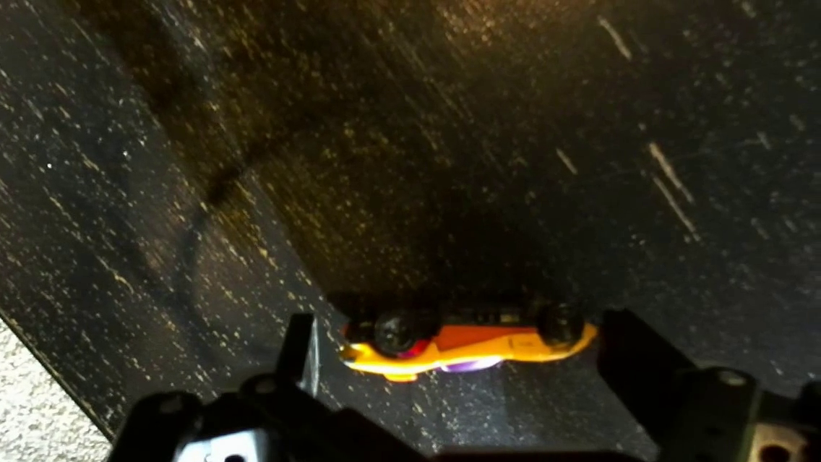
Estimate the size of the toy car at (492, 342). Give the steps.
Actual size ≈ 7.5 cm
Opposite edges: (342, 348), (594, 338)
Size in pixels = √((594 − 342)² + (348 − 338)²) = 252 px
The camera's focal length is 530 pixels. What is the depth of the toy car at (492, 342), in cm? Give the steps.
Distance = focal length × actual size ÷ size in pixels = 530 × 7.5 ÷ 252 = 15.8 cm
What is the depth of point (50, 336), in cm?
17.5
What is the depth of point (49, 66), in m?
0.16
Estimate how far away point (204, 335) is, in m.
0.17
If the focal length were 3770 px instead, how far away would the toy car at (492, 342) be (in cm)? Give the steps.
Distance = focal length × actual size ÷ size in pixels = 3770 × 7.5 ÷ 252 = 112.2 cm
